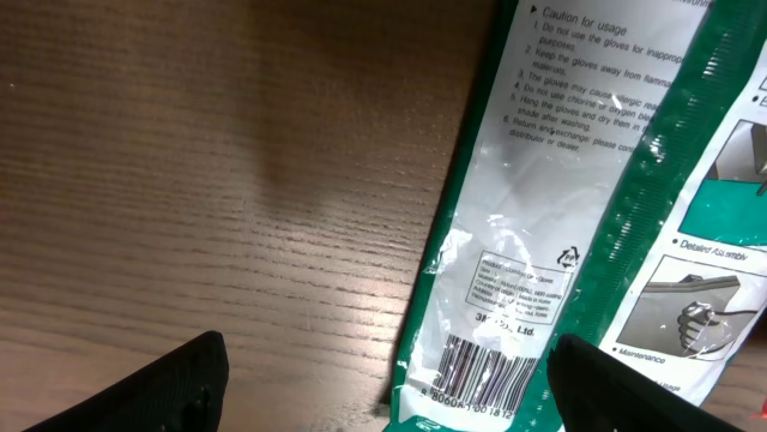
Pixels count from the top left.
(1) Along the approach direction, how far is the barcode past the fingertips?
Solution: 3.8 centimetres
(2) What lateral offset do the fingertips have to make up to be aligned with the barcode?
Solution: Right: 3.9 centimetres
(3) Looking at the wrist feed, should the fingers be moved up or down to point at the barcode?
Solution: Down
